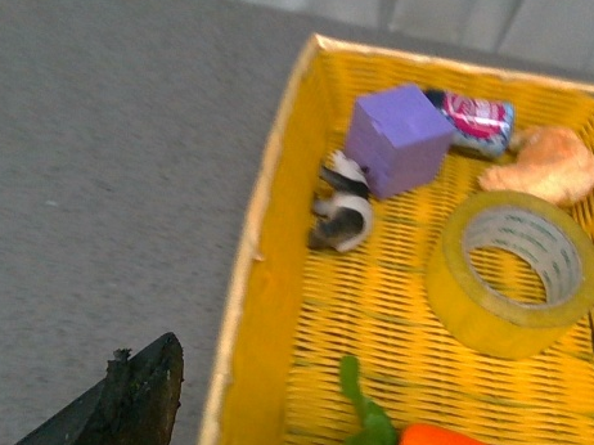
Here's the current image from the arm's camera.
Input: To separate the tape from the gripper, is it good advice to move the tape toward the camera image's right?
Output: yes
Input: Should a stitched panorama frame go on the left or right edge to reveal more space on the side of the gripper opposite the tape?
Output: left
